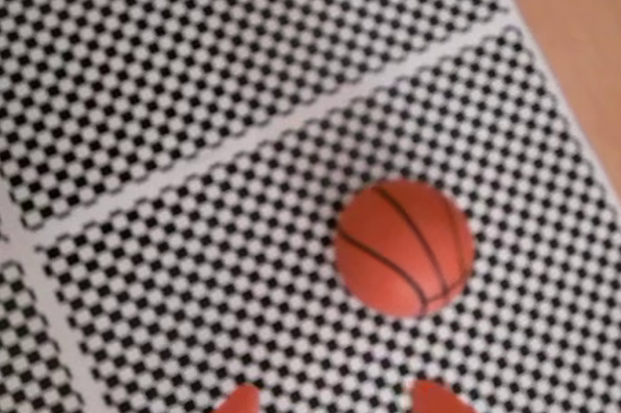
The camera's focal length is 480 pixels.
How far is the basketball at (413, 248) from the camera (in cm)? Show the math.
Real size ≈ 6.1 cm
Edges: (335, 248), (474, 248)
Apparent size = 474 - 335 = 139 px
Distance = focal length × real size / apparent size = 480 × 6.1 / 139 = 21.1 cm
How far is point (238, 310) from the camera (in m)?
0.229
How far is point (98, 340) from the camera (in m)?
0.222
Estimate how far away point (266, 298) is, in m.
0.231
